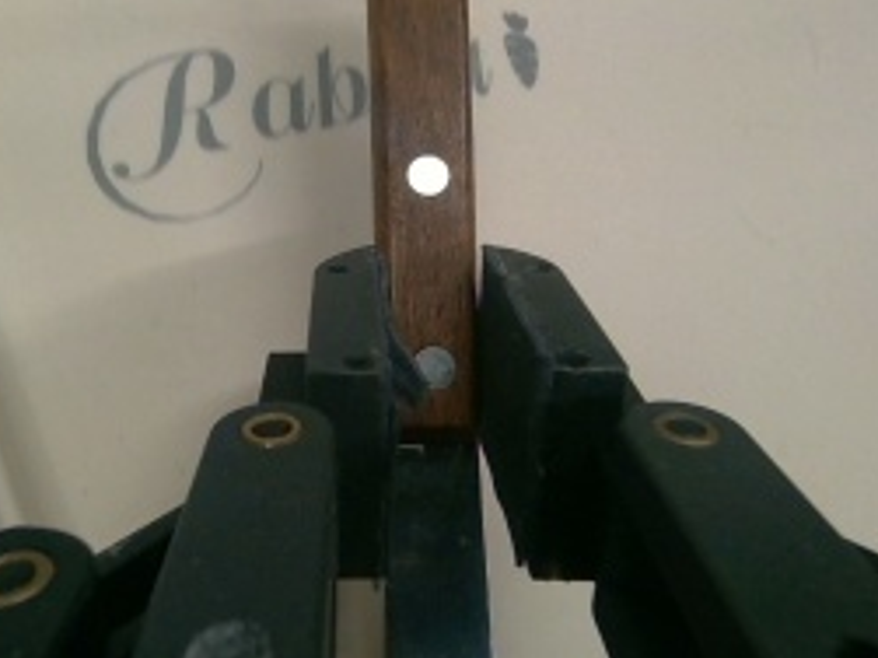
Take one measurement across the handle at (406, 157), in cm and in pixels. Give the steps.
True span ≈ 1.3 cm
Opposite edges: (372, 159), (470, 155)
Span in the image = √((470 - 372)² + (159 - 155)²) = 98 px
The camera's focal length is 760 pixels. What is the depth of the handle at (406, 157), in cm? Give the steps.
Distance = focal length · true span / span in the image = 760 · 1.3 / 98 = 10.1 cm
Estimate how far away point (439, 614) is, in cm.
8.3
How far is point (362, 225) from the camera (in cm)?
13.6
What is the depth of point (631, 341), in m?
0.148
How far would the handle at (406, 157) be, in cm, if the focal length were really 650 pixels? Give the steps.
Distance = focal length · true span / span in the image = 650 · 1.3 / 98 = 8.6 cm
